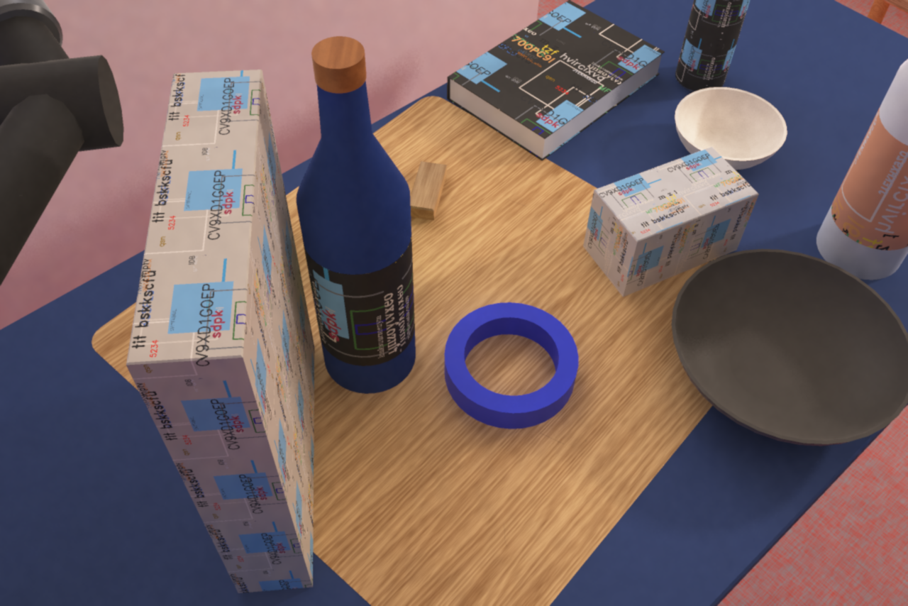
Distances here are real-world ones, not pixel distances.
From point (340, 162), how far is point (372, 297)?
112 millimetres

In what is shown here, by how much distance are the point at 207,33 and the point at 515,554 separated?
0.749 meters

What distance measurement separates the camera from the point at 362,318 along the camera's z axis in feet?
2.106

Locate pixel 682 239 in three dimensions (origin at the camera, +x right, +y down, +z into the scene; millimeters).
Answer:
(193, -54, 759)

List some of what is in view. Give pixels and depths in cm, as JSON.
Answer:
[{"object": "block", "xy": [427, 190], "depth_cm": 84.2}]

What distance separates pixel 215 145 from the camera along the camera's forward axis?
1.588 feet

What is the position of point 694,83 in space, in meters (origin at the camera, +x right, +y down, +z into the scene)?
(0.254, -0.232, 0.946)

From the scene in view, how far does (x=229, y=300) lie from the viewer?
1.374 ft

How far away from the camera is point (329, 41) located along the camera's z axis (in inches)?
20.18

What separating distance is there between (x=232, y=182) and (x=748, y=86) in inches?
26.90

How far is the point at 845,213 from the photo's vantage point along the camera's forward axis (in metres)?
0.772

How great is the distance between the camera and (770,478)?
0.680m

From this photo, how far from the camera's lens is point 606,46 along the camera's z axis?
958 millimetres

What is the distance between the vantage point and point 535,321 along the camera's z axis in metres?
0.738

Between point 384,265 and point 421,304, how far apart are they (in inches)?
6.94

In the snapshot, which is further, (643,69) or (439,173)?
(643,69)

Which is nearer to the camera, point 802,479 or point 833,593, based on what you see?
point 802,479

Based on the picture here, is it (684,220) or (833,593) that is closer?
(684,220)
